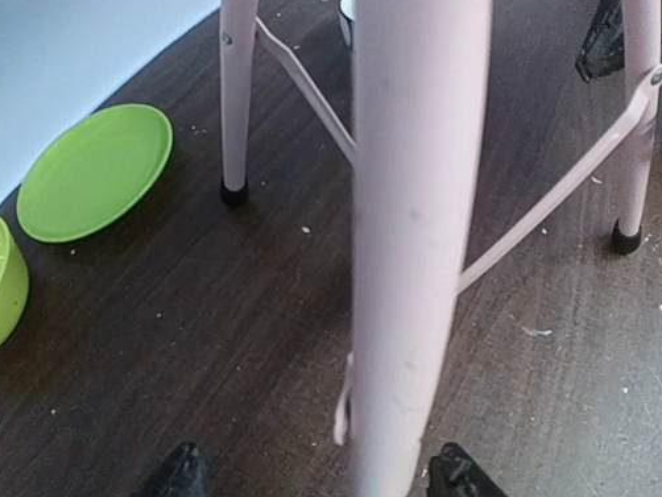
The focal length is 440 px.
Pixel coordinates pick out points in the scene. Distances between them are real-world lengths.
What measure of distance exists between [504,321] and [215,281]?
17.2cm

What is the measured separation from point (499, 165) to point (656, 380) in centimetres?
17.5

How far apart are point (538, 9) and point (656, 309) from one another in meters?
0.36

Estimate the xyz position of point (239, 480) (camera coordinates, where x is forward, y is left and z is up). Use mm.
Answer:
(199, 45, -117)

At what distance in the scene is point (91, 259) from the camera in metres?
0.29

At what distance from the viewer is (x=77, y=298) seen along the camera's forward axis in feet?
0.89

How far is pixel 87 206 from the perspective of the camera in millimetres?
313

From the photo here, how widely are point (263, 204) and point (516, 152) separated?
18.4 cm

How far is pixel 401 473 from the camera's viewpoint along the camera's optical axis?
70mm

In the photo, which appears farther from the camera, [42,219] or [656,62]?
[42,219]

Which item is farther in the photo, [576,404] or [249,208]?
[249,208]

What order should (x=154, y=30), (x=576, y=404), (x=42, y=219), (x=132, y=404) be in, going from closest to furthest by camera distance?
1. (x=576, y=404)
2. (x=132, y=404)
3. (x=42, y=219)
4. (x=154, y=30)

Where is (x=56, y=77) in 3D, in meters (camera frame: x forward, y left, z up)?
(0.373, 0.283, 0.176)

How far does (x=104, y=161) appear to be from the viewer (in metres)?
0.34

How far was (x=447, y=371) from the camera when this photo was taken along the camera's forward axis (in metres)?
0.22

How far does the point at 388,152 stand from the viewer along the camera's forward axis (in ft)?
0.14

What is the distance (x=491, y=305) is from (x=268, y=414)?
0.441ft

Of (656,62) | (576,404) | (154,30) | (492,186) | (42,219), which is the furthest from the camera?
(154,30)

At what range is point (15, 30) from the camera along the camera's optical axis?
31.4cm

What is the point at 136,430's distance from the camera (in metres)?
0.22

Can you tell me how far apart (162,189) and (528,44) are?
0.36m

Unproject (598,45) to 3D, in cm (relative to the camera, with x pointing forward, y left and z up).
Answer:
(15.8, -11.9, 8.8)
